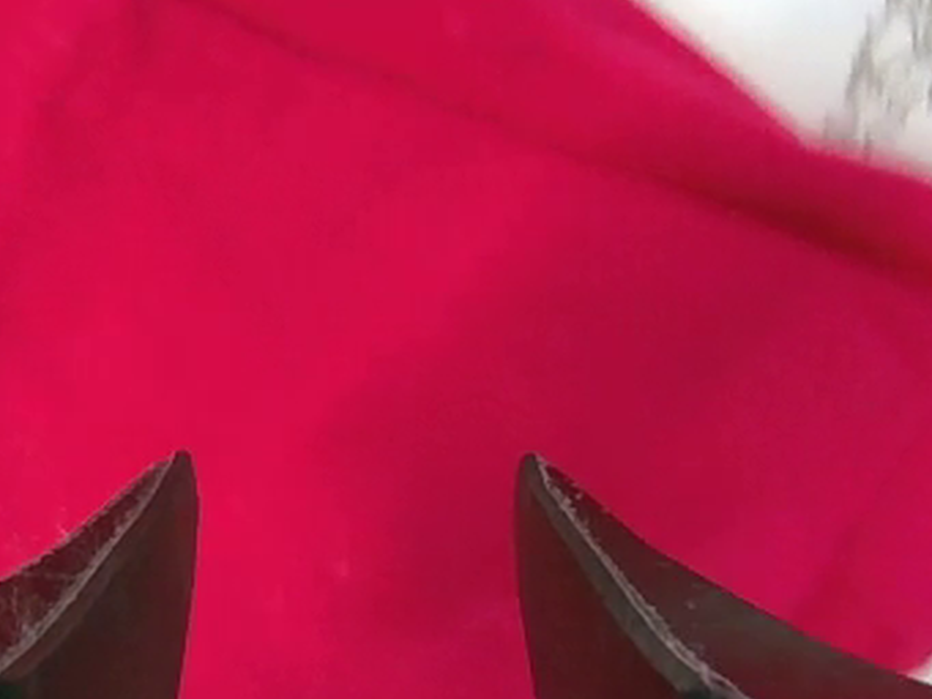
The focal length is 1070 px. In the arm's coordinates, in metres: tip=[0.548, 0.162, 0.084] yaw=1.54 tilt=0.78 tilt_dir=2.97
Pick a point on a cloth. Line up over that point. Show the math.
Cloth: at (28, 91)
Spot straight below the gripper: (312, 413)
Gap right in the image ≈ -0.052 m
Gap up in the image ≈ 0.062 m
Image right, in the arm's axes = (cos(yaw), sin(yaw)) = (cos(1.54), sin(1.54)) = (0.031, 1.000)
Image up, in the arm's axes = (-sin(yaw), cos(yaw)) = (-1.000, 0.031)
Move = gap right × image right + gap up × image up = -0.052 × (0.031, 1.000) + 0.062 × (-1.000, 0.031) = (-0.064, -0.050) m
New position = tip + move = (0.548, 0.162) + (-0.064, -0.050) = (0.484, 0.112) m
Distance to move = √((-0.064)² + (-0.050)²) = 0.081 m
Lined up already (within 0.02 m)? 0.081 ≥ 0.02, so no
